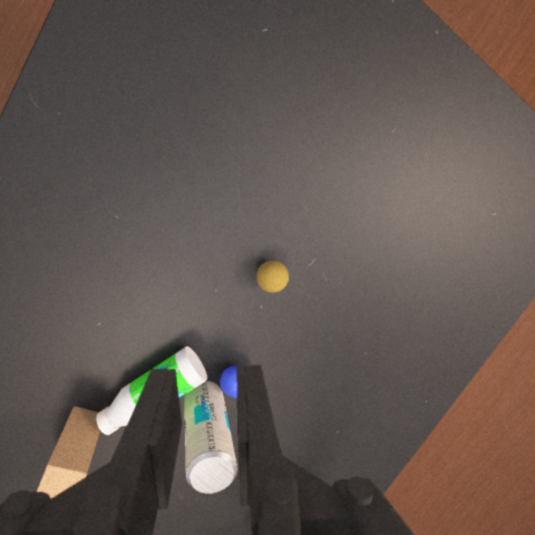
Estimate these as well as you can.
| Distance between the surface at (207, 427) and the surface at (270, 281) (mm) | 179 millimeters |
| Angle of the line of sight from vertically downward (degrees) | 21° |
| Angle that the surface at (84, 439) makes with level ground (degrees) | 90° |
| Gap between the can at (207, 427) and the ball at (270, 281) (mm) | 150 millimeters |
